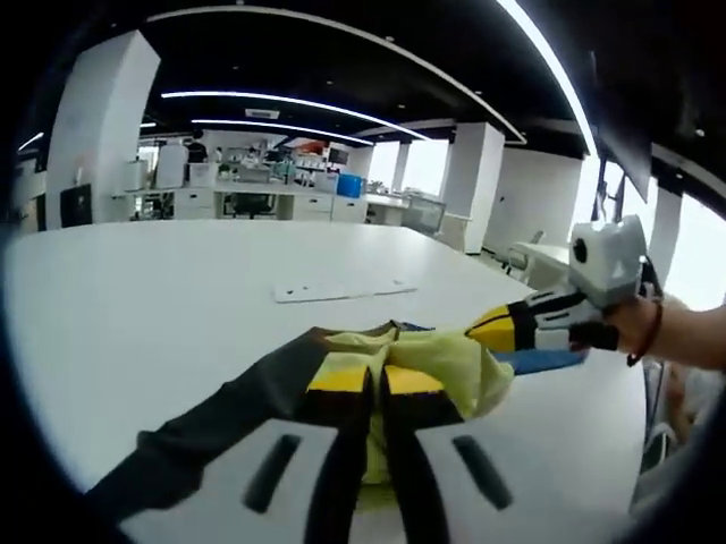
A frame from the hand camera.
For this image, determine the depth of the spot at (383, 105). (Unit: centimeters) 429.4 centimeters
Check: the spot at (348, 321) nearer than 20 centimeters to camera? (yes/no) no
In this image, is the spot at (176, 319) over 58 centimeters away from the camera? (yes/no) no
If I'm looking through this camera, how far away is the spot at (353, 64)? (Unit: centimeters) 262.0 centimeters
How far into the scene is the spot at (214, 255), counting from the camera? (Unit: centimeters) 46.0 centimeters
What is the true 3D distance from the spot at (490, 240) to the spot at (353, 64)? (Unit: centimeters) 446.9 centimeters
